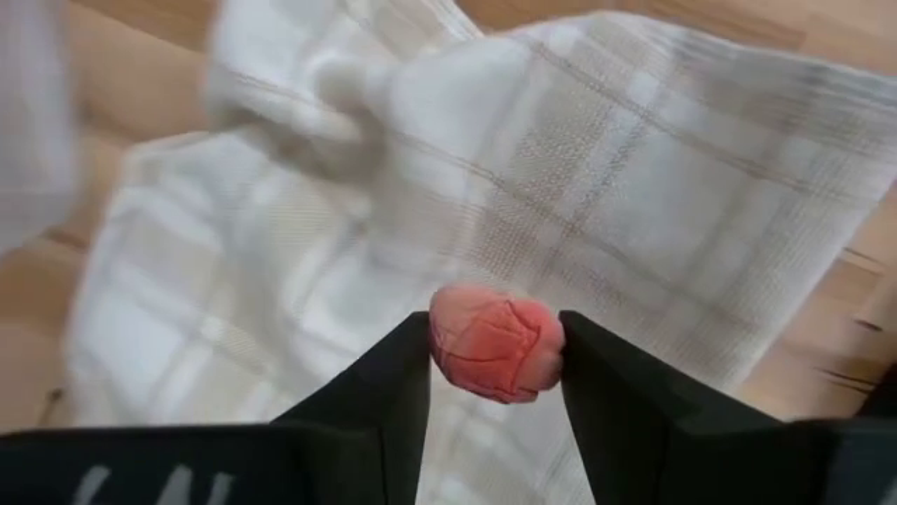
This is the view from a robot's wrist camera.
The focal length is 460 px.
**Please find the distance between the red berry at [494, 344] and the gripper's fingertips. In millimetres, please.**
15 millimetres

